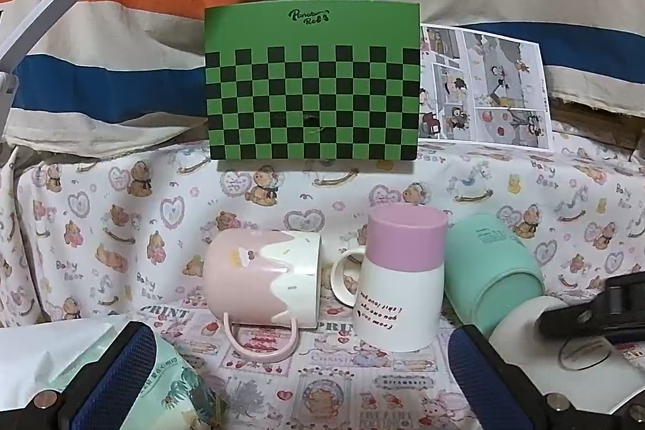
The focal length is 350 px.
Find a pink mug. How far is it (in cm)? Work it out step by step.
Position in the image: (265, 273)
Edge pixels: (204, 294), (319, 297)
Apparent span = √((319 − 204)² + (297 − 294)²) = 115 px
Physical span ≈ 9.1 cm
Depth = focal length × physical span ÷ apparent span = 350 × 9.1 ÷ 115 = 27.7 cm
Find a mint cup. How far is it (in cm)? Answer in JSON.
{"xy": [490, 273], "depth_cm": 23.7}
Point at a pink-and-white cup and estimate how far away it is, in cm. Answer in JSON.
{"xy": [402, 279], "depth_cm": 24.7}
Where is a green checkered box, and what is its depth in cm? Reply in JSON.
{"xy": [311, 79], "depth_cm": 25.5}
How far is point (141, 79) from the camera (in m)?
0.312
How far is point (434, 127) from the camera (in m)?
0.368
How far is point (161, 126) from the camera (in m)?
0.351
